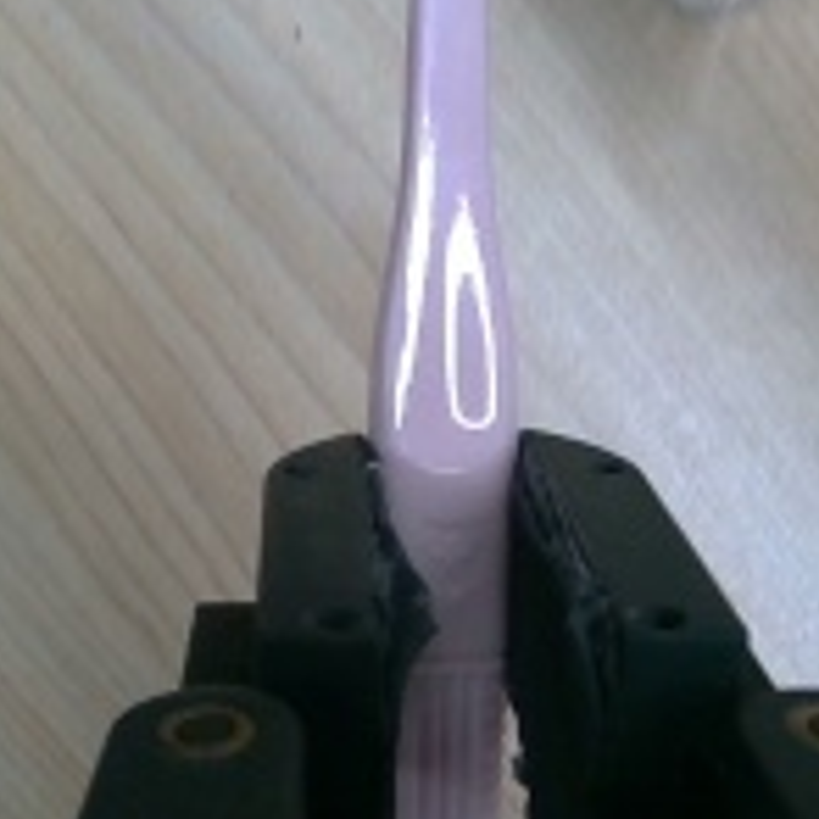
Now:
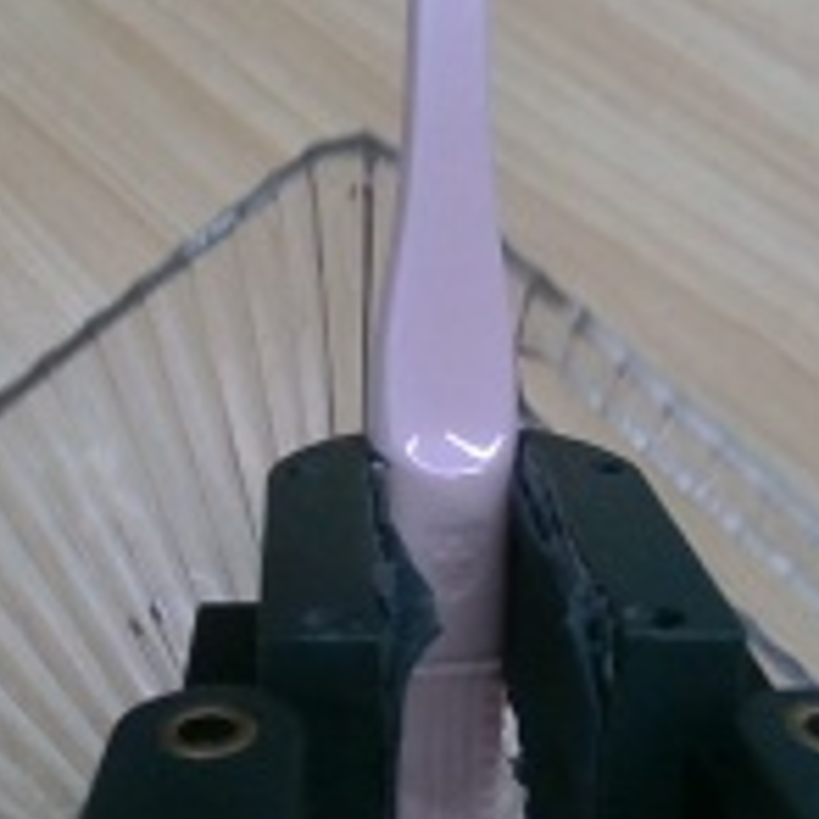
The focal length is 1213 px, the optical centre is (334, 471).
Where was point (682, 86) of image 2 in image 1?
out of view
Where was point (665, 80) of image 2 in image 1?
out of view
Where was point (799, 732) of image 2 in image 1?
on the gripper
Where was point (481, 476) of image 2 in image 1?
moved
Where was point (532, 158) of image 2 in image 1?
out of view
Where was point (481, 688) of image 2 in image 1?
on the gripper
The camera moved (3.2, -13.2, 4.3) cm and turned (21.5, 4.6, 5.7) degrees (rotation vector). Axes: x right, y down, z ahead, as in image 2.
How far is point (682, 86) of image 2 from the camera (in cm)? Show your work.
Match in image 1: out of view, so can't triangulate
Depth by eye ≈ 28.4 cm
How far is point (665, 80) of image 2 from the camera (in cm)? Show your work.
Match in image 1: out of view, so can't triangulate
Depth by eye ≈ 28.6 cm
